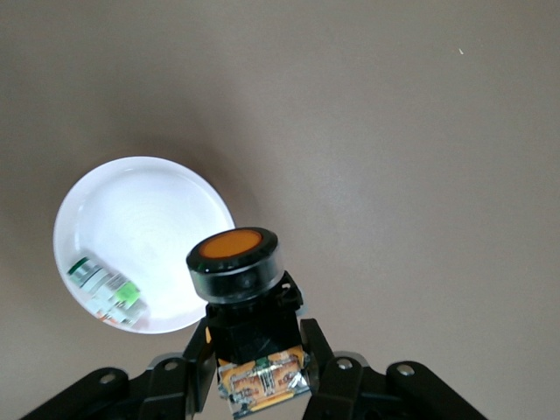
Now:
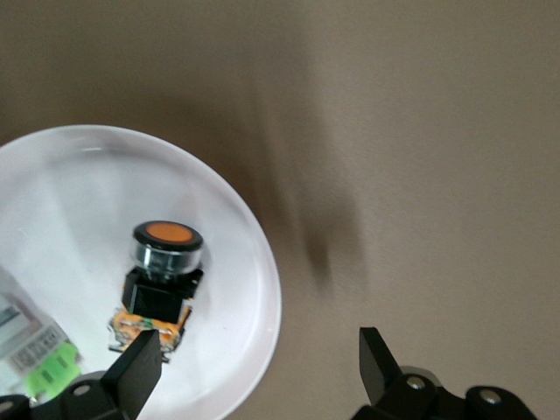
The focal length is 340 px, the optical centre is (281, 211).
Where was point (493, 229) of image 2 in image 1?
[340, 159]
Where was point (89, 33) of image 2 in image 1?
[106, 115]
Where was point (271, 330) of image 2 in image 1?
hidden
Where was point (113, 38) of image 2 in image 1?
[117, 115]
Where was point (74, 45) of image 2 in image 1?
[100, 123]
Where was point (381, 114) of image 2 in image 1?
[260, 115]
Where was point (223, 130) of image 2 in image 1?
[183, 145]
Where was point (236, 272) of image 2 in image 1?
[210, 218]
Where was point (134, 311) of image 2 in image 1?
moved
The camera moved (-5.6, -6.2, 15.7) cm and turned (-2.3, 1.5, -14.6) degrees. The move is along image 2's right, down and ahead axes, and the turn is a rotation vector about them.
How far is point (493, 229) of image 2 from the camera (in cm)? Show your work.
In image 1: (340, 159)
Lens distortion: small
Corrected for the turn = (340, 159) rotated by (2.3, -1.5, 14.6) degrees = (344, 161)
Parallax in x = 344 - 493 = -149 px
Pixels from centre = 344 - 281 = 63 px
Depth = (focal length × move right - pixels from centre × move ahead) / parallax = (340 × (-5.6) - 63 × 15.7) / (-149) = (-1904 - 989.1) / (-149) = -2893.1 / (-149) = 19.4 cm
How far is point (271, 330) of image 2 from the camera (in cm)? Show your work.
In image 1: hidden, so can't triangulate
Estimated depth ≈ 18.7 cm
